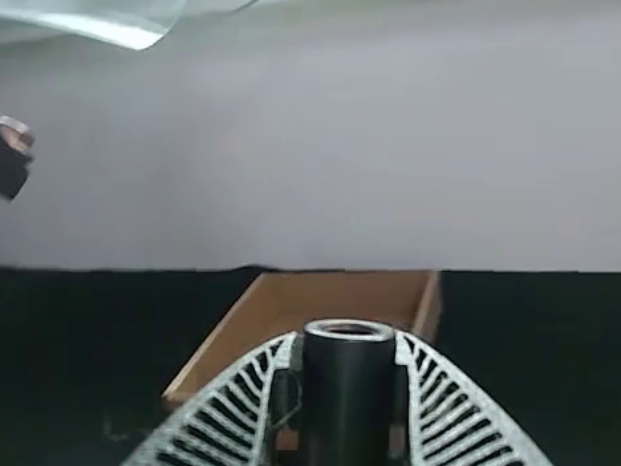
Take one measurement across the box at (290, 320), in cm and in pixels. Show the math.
Real span: about 17.5 cm
Edges: (200, 344), (438, 283)
Span in pixels = sqrt((438 - 200)^2 + (344 - 283)^2) = 246 px
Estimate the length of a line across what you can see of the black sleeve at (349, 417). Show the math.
Real span: about 1.9 cm
Edges: (297, 413), (391, 421)
Span in pixels = sqrt((391 - 297)^2 + (421 - 413)^2) = 94 px
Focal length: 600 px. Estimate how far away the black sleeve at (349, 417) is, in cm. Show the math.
Distance = focal length * real span / span in pixels = 600 * 1.9 / 94 = 12.1 cm
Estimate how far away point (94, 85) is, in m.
0.54
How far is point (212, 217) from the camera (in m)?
0.57
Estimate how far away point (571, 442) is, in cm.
34.0
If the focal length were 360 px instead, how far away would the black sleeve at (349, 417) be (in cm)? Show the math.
Distance = focal length * real span / span in pixels = 360 * 1.9 / 94 = 7.3 cm
